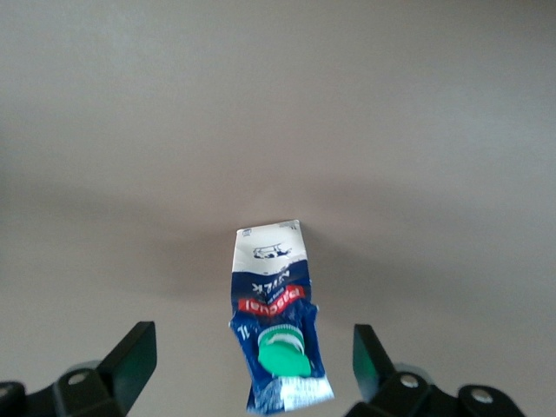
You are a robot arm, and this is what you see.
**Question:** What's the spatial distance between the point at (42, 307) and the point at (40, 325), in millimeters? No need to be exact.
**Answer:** 26

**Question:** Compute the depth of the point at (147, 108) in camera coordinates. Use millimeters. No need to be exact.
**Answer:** 359

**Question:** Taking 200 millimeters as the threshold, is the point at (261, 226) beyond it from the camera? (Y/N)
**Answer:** Y.

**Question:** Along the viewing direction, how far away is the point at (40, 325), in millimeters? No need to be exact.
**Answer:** 428

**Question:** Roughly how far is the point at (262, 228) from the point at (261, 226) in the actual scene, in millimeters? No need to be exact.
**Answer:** 4

